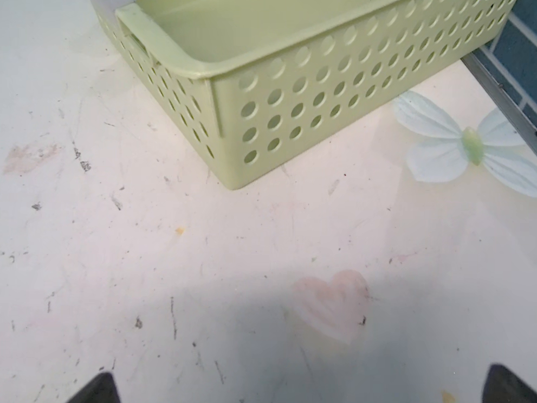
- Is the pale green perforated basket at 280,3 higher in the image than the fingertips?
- Yes.
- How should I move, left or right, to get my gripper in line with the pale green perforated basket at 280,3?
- That's left.
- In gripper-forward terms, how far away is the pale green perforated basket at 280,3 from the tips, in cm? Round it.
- 30 cm more.
